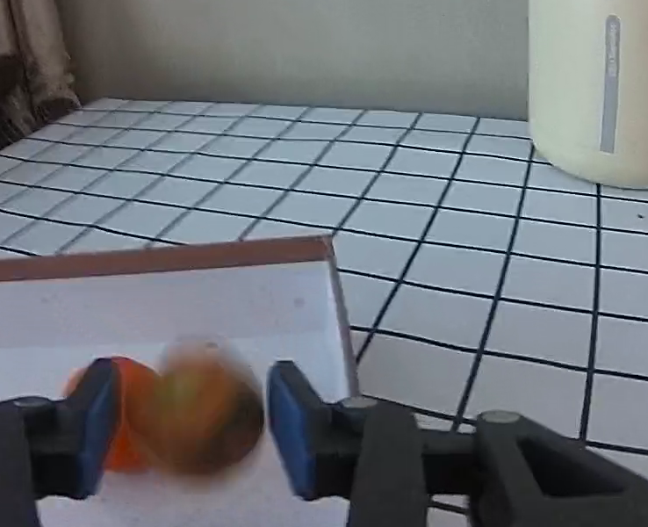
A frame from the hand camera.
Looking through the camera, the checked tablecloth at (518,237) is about 34 centimeters away.
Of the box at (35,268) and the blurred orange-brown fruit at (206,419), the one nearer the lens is the blurred orange-brown fruit.
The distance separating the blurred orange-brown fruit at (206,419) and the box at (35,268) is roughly 16 centimeters.
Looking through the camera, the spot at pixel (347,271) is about 32 centimeters away.
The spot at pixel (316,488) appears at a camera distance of 10 centimeters.
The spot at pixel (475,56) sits 50 centimeters from the camera.
